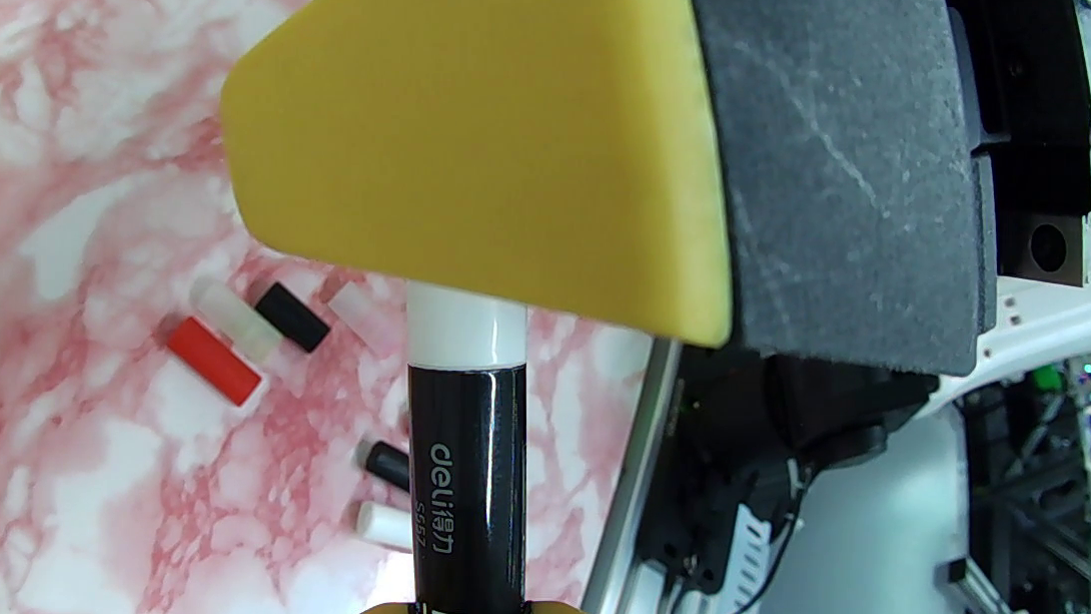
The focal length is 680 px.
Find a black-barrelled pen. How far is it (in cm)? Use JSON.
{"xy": [468, 475], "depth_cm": 7.9}
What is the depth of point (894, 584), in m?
0.475
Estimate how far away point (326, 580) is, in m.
0.244
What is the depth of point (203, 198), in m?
0.281
